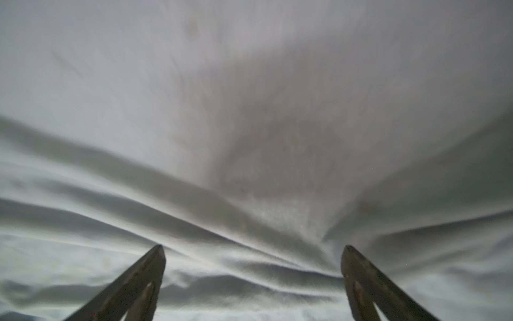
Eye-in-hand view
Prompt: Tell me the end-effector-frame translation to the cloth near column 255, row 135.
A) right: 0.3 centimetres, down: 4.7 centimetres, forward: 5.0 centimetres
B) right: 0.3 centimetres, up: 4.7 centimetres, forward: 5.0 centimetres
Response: B

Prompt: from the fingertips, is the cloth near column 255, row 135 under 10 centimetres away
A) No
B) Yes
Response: B

